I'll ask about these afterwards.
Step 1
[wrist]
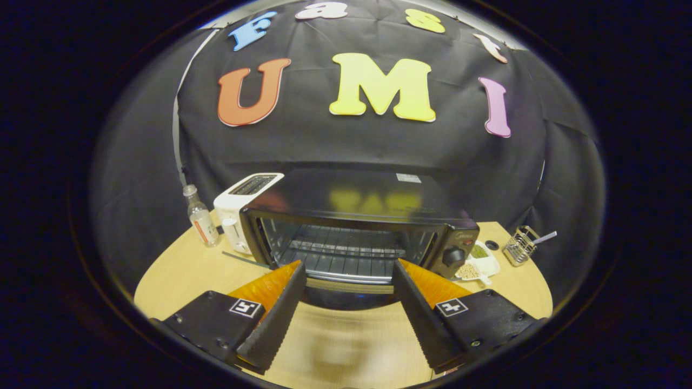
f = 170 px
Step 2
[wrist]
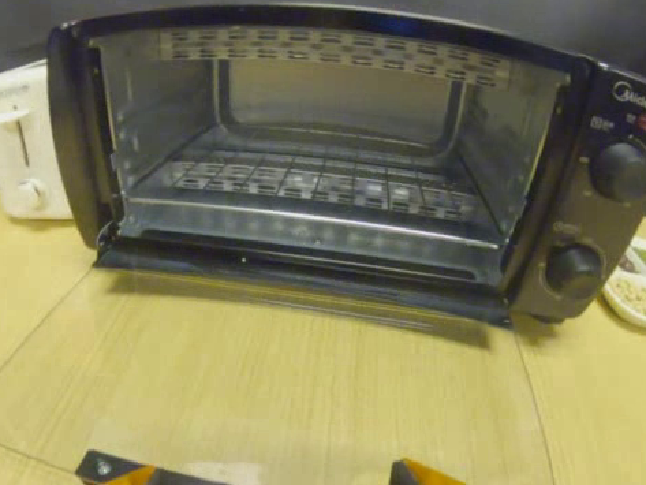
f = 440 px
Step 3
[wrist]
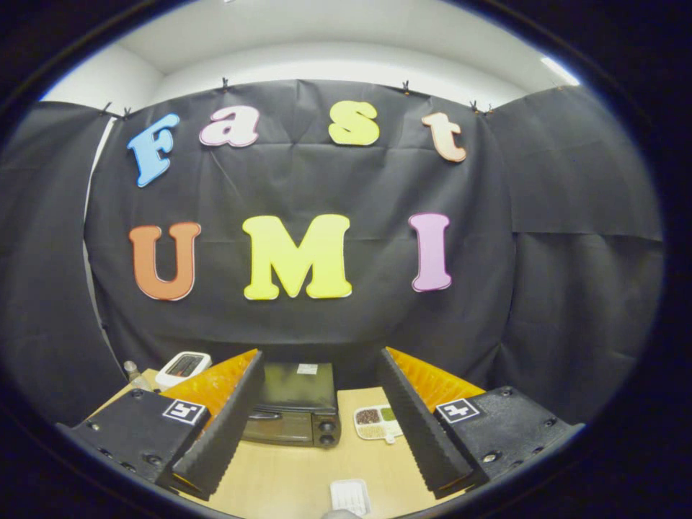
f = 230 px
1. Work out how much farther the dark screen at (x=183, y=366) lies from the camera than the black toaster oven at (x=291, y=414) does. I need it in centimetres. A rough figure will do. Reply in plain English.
The depth gap between the black toaster oven at (x=291, y=414) and the farther dark screen at (x=183, y=366) is 15 cm.
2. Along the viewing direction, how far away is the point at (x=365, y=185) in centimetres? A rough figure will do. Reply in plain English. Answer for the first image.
The estimated depth of the point at (x=365, y=185) from the camera is 31 cm.
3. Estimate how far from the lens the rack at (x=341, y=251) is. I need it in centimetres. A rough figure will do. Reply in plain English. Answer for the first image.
From where the picture was taken, the rack at (x=341, y=251) is about 33 cm away.
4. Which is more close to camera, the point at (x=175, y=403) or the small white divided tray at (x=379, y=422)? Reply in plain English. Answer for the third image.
For the point at (x=175, y=403) versus the small white divided tray at (x=379, y=422), closer to the camera is the point at (x=175, y=403).
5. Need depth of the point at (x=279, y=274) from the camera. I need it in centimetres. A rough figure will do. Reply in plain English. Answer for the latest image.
The distance between the lens and the point at (x=279, y=274) is 71 cm.
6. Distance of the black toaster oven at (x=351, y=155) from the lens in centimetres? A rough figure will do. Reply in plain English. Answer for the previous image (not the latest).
Seen from the camera, the black toaster oven at (x=351, y=155) lies at a depth of 41 cm.
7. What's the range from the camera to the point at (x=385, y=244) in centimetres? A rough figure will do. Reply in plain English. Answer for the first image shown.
The scene depth at the point at (x=385, y=244) is 35 cm.
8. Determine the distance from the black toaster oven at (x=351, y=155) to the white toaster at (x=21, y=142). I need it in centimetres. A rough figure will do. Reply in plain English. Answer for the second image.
The real-world distance between the black toaster oven at (x=351, y=155) and the white toaster at (x=21, y=142) is approximately 30 cm.
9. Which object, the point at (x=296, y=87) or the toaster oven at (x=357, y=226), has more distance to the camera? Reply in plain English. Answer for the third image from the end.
Between the point at (x=296, y=87) and the toaster oven at (x=357, y=226), the one lying at greater depth is the point at (x=296, y=87).
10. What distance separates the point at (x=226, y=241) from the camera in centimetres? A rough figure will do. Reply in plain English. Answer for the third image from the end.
Measured from the camera, the point at (x=226, y=241) is 39 cm away.
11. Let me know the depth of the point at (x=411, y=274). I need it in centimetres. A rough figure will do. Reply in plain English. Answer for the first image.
The point at (x=411, y=274) appears at a camera distance of 12 cm.
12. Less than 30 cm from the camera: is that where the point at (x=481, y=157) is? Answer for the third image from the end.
No
